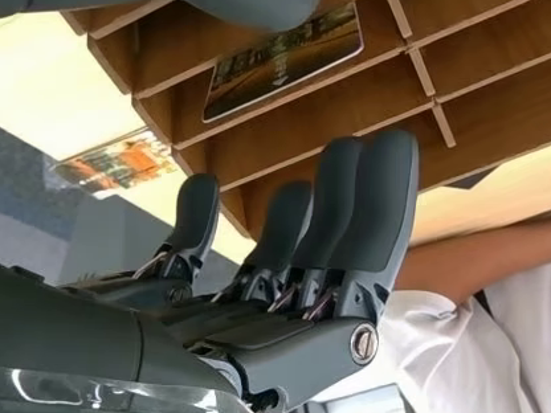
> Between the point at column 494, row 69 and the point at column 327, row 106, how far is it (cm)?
7.1 centimeters
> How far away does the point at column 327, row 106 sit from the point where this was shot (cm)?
25.6 centimeters
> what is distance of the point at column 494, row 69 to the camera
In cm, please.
22.5 centimeters
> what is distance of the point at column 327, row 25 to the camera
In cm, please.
20.2 centimeters
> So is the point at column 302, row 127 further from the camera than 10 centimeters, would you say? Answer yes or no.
yes
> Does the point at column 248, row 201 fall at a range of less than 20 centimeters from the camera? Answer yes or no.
no
